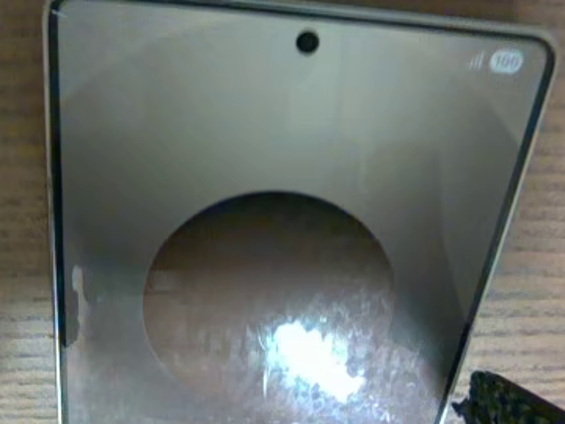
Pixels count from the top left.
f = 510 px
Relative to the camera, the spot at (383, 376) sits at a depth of 100 millimetres.
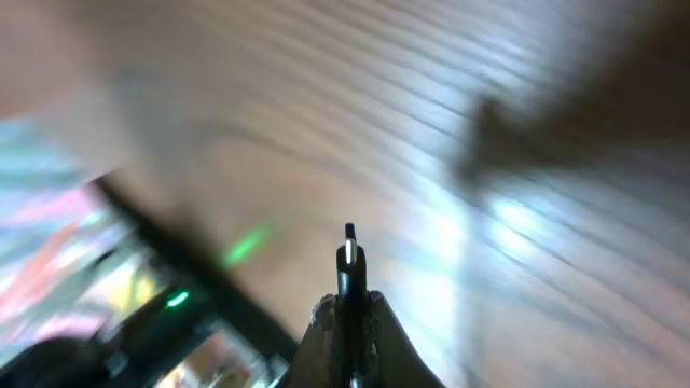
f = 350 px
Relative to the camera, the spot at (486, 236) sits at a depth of 107 millimetres.
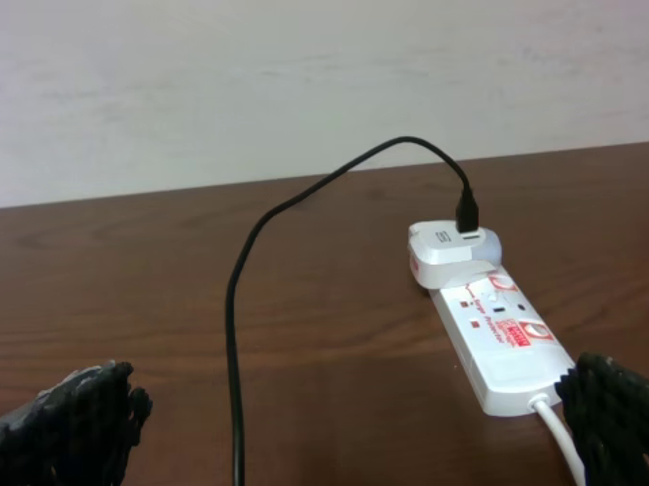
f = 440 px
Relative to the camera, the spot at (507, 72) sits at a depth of 576 millimetres.
